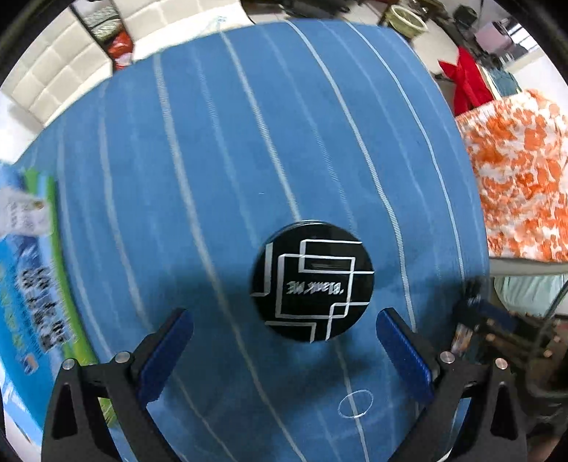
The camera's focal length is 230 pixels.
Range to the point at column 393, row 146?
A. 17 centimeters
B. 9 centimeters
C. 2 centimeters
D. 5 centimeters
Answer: A
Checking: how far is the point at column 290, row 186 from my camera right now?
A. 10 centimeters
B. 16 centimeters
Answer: B
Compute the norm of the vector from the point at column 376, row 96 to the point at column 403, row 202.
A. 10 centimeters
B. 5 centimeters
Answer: A
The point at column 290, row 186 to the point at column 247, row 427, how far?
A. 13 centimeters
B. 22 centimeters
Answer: B
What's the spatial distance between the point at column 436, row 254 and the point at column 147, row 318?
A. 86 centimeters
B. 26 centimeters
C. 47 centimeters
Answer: B
